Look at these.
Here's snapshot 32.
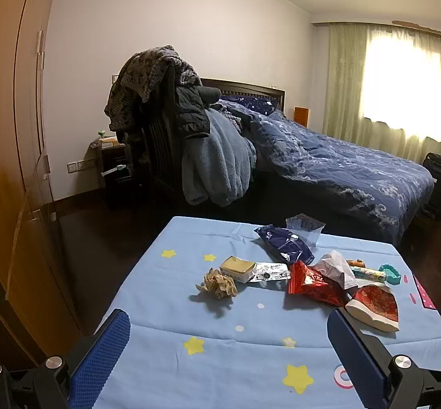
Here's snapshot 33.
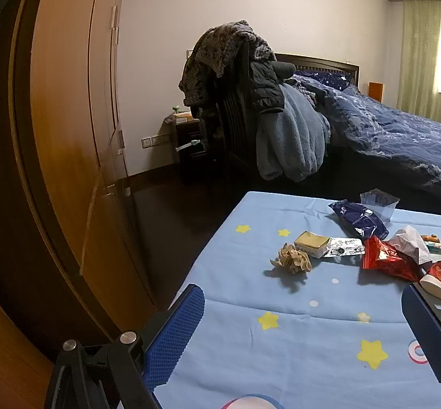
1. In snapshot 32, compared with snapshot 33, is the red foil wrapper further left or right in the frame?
left
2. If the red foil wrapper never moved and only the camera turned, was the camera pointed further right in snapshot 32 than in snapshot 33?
yes
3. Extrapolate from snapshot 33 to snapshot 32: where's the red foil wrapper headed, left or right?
left
